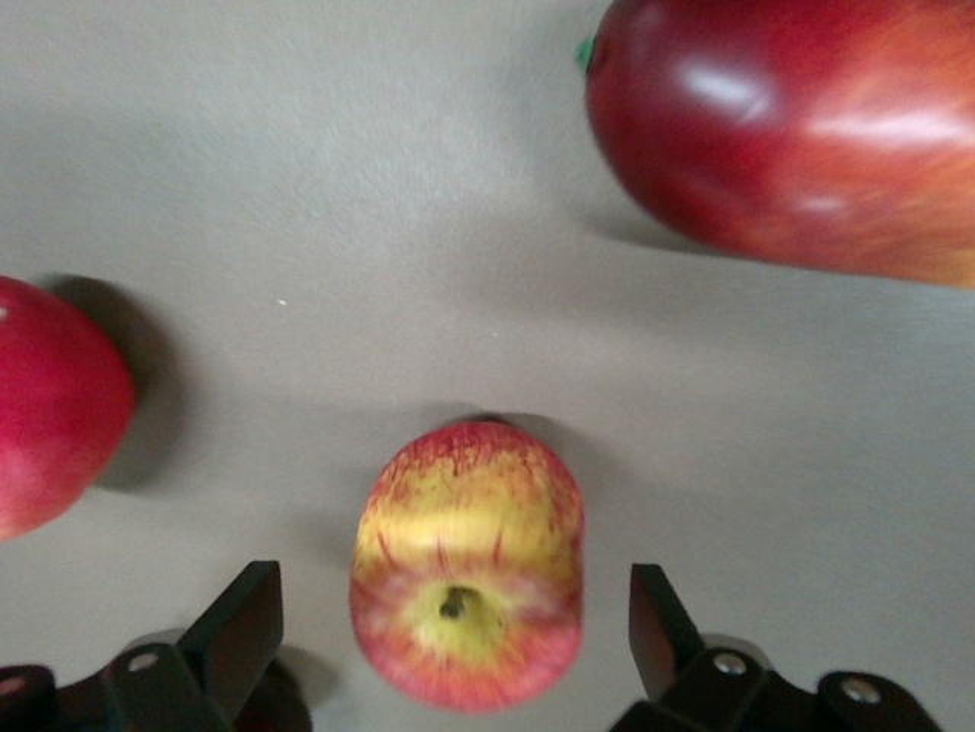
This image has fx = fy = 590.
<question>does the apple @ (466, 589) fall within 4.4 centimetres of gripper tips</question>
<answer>Yes</answer>
